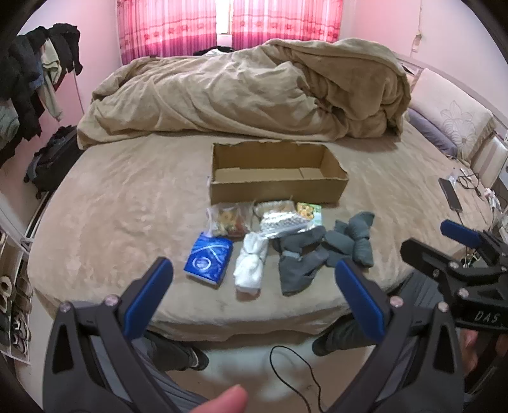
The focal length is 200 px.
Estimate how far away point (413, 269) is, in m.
0.307
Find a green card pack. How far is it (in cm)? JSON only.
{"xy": [310, 212], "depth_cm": 33.3}
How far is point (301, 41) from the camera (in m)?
0.418
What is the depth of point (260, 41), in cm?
194.7
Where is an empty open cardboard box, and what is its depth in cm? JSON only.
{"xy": [278, 173], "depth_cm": 42.9}
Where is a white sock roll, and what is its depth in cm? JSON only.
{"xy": [251, 264], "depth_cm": 26.1}
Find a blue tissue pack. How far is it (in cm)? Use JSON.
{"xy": [208, 259], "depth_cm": 27.6}
